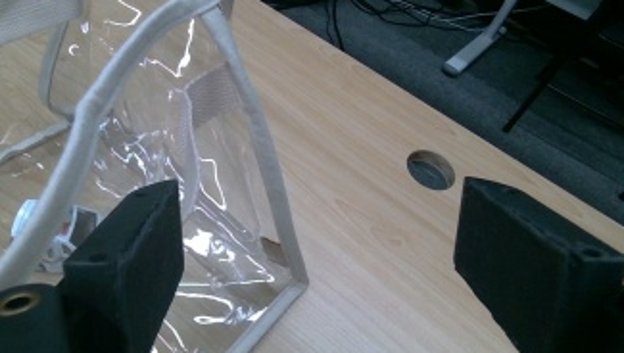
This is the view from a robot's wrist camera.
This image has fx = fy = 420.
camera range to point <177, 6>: 16.9 cm.
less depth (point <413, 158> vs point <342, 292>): Point <342, 292>.
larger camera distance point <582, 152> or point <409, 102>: Point <582, 152>.
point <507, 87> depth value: 163.8 cm.
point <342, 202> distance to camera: 36.4 cm.
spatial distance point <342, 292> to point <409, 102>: 24.2 cm.
